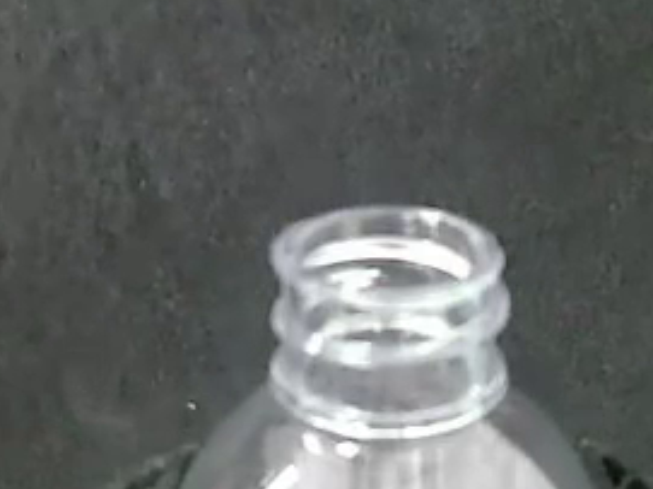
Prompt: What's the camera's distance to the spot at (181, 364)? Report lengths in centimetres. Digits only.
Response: 21.3

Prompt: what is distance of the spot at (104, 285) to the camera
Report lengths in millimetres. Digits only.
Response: 214

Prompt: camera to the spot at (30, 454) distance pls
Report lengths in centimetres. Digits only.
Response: 21.4

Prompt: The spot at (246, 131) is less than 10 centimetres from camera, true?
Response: no

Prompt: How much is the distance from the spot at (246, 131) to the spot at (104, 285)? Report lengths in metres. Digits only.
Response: 0.041

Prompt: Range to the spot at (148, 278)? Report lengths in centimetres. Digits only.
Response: 21.4

